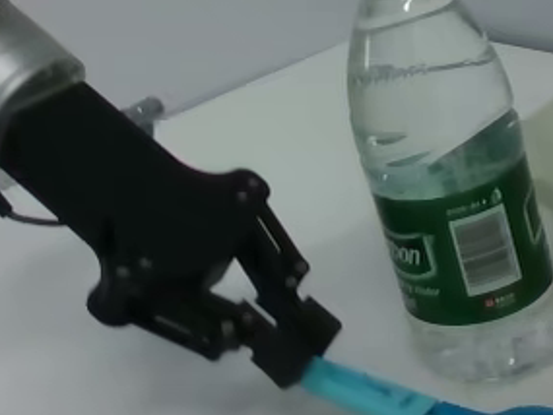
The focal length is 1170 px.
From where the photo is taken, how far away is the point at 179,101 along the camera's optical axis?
0.898 metres

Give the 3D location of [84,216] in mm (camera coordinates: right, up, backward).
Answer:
(-67, -3, -412)

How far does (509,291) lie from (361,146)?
74mm

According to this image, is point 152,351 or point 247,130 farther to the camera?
point 247,130

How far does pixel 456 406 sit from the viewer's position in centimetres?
42.7

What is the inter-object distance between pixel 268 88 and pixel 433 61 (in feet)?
1.643

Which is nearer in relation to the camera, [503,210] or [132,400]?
[503,210]

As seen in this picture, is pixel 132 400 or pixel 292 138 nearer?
pixel 132 400

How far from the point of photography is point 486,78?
1.323 ft

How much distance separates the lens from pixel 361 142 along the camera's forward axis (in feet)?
1.388

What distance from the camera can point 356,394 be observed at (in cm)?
43.8

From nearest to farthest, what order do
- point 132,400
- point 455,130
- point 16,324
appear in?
point 455,130 < point 132,400 < point 16,324

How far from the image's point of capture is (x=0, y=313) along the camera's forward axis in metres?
0.658

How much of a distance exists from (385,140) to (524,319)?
3.35 inches

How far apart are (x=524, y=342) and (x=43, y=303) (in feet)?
1.009

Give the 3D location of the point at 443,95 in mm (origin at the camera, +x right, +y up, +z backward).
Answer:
(57, 38, -399)

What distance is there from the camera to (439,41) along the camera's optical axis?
1.307 feet

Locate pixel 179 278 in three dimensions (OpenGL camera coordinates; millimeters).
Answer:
(-34, -25, -408)

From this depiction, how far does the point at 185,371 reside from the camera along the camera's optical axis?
533mm

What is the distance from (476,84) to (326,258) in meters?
0.210

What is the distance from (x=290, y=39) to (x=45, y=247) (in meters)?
0.294

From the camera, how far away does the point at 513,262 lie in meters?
0.418

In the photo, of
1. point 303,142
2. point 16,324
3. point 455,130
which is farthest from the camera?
point 303,142
